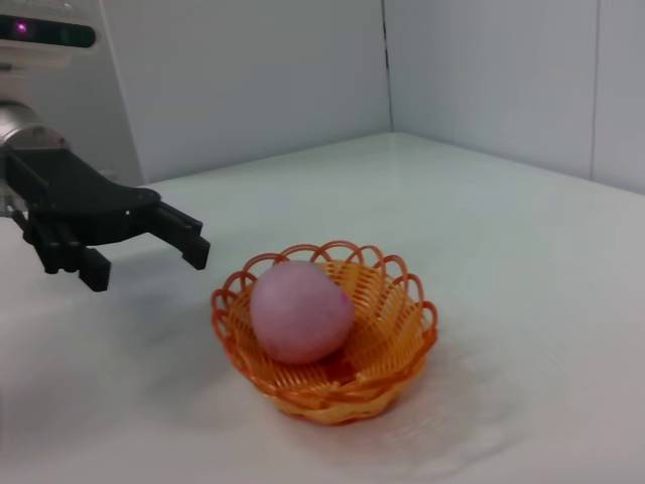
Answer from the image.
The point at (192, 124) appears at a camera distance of 90 cm.
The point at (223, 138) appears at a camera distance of 92 cm.
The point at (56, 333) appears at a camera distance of 47 cm.
